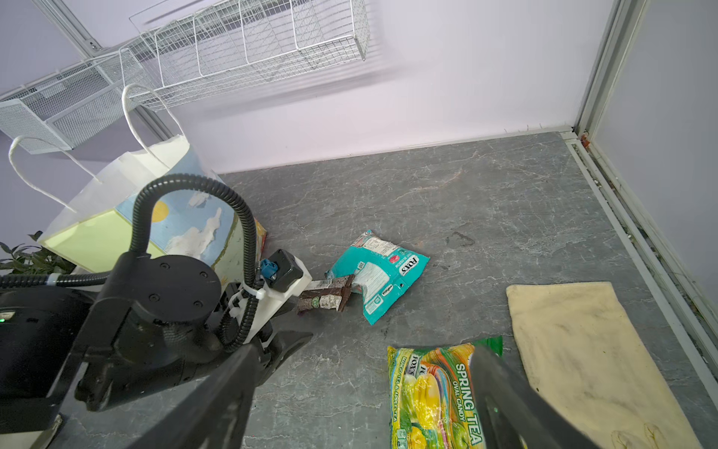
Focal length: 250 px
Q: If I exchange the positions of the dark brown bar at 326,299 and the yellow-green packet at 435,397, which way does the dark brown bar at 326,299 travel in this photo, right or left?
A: Right
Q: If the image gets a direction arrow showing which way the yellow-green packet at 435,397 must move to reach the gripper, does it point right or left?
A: Left
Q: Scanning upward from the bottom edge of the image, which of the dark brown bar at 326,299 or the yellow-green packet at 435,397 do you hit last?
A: The dark brown bar
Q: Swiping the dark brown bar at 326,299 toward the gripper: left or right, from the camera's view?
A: Right
